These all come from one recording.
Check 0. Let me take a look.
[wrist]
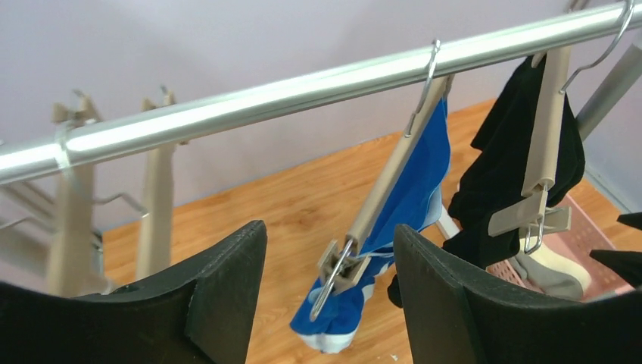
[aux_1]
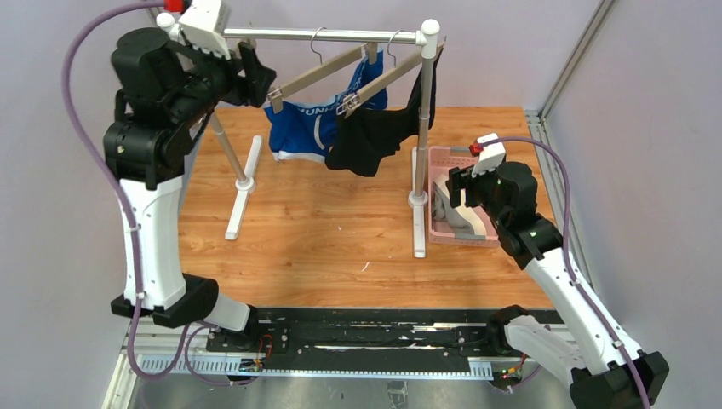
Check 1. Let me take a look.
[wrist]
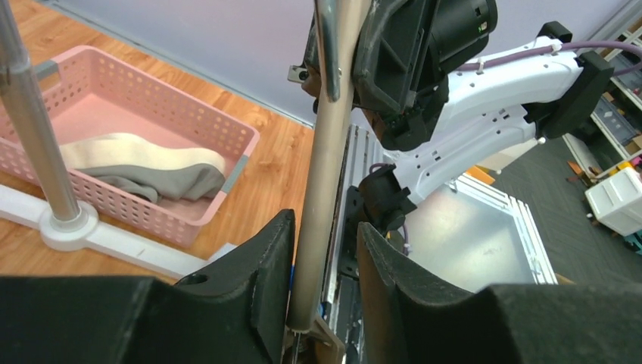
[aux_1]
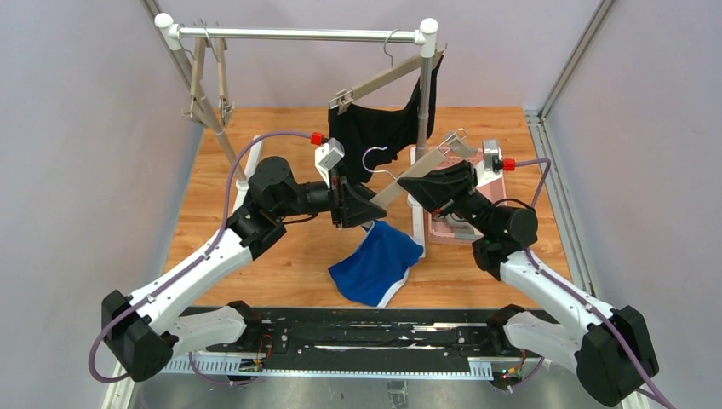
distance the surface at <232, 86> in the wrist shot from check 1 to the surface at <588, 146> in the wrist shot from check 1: 183.9 inches
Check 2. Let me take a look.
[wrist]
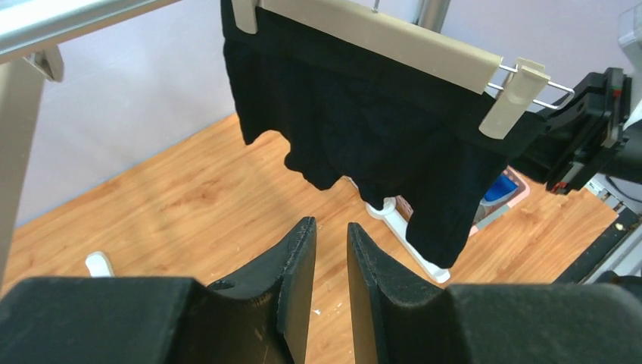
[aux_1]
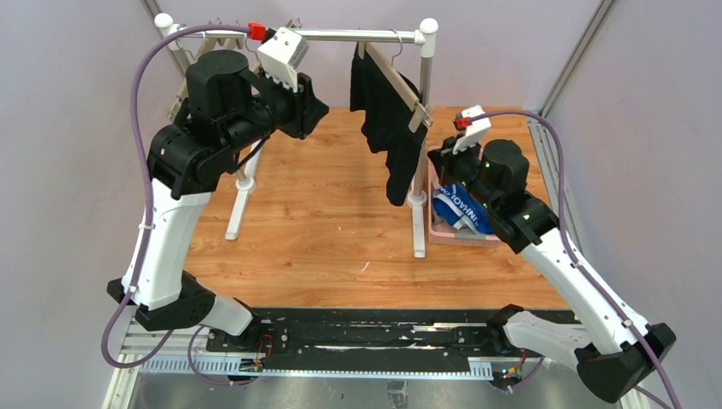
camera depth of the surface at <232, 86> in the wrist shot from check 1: 30.6 inches
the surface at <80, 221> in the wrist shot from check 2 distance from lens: 25.5 inches
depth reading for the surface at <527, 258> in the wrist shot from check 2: 25.0 inches
